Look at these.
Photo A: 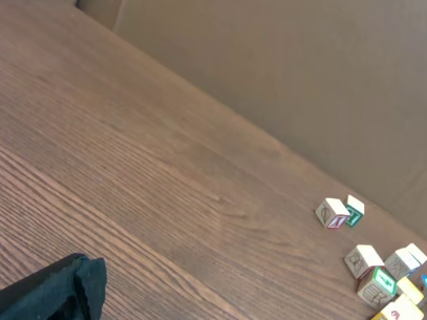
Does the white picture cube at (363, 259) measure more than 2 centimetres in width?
Yes.

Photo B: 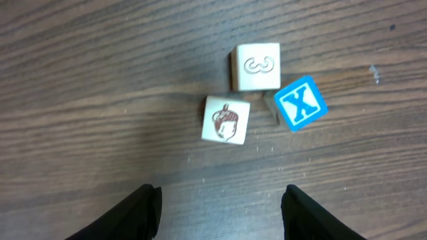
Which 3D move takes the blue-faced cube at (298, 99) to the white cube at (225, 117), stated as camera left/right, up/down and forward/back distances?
5.0 centimetres to the left, 1.2 centimetres down and 0.1 centimetres back.

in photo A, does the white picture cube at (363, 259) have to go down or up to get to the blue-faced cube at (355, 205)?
Up.

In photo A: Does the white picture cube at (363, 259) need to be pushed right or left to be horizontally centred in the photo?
Left.

